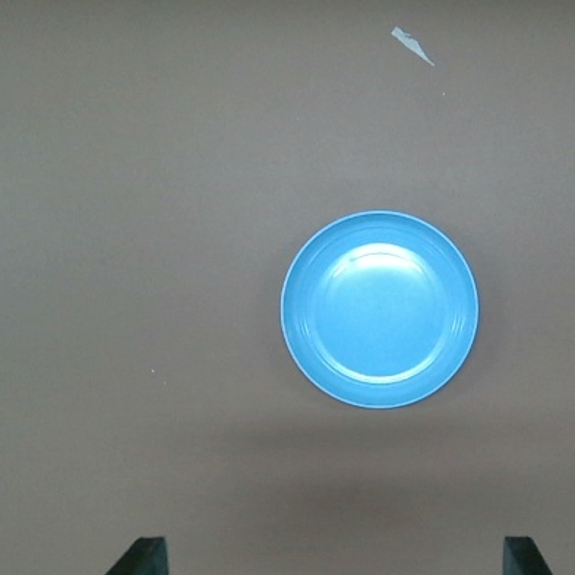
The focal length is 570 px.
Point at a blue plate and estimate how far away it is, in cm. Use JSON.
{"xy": [379, 303], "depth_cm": 58.3}
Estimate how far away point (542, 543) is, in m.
0.61
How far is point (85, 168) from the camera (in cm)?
58.3
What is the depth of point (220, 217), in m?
0.58
